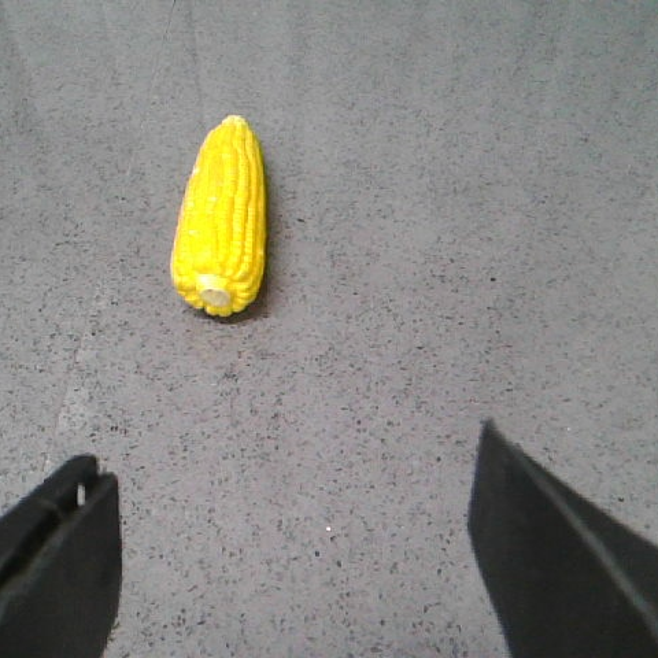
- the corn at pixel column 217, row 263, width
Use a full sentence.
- The physical width of the corn at pixel column 217, row 263 comes out to 4.9 cm.
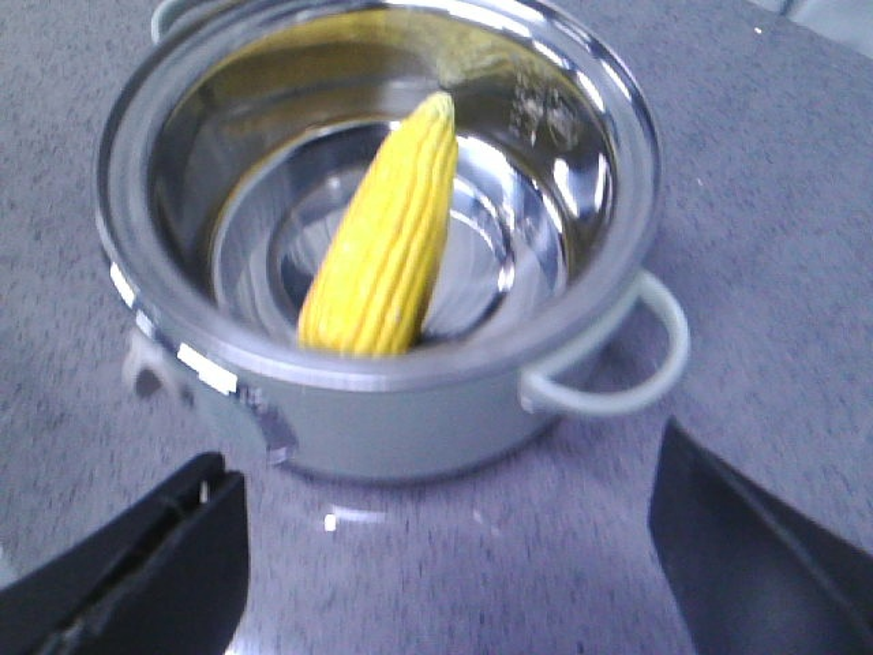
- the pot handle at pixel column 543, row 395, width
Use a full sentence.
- The physical width of the pot handle at pixel column 543, row 395 comes out to 3.4 cm.
